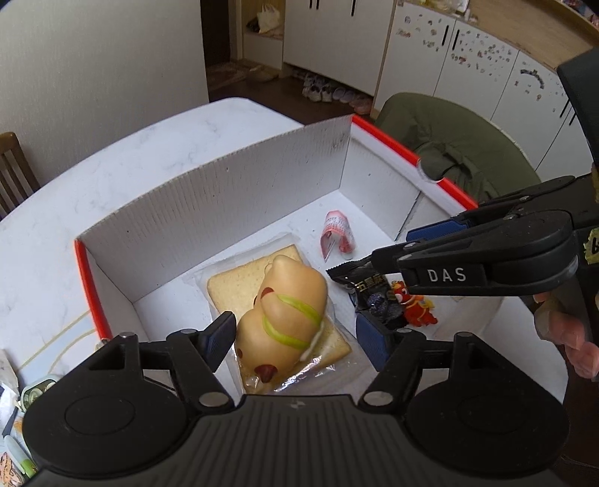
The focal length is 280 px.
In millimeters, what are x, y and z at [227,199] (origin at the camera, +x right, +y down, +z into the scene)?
(-60, -44, 236)

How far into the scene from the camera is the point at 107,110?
81.2 centimetres

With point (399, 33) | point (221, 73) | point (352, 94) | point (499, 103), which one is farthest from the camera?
point (221, 73)

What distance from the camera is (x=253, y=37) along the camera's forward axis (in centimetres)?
216.4

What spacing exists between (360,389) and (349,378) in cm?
1.4

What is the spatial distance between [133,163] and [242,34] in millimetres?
2817

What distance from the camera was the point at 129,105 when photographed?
2.870 feet

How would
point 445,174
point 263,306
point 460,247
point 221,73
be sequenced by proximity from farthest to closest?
1. point 221,73
2. point 445,174
3. point 263,306
4. point 460,247

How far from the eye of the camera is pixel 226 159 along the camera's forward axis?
0.207 m

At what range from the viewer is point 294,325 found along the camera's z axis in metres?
0.133

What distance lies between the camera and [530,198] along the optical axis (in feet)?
0.405

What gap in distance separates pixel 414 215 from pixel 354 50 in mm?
1965

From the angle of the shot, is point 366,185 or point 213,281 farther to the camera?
point 366,185

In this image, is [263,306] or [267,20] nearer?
[263,306]

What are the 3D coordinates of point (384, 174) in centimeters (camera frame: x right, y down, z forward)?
(8.7, -7.5, 26.4)

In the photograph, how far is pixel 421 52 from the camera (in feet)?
4.230

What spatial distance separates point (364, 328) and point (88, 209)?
14.84 inches

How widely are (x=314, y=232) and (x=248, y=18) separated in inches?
117.40

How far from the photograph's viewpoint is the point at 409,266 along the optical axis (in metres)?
0.130

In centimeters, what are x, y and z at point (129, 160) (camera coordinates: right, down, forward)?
(-26.0, -13.9, 36.5)

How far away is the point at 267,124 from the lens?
43.1cm

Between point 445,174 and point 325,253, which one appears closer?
point 325,253

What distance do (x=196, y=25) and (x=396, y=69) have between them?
4.249ft
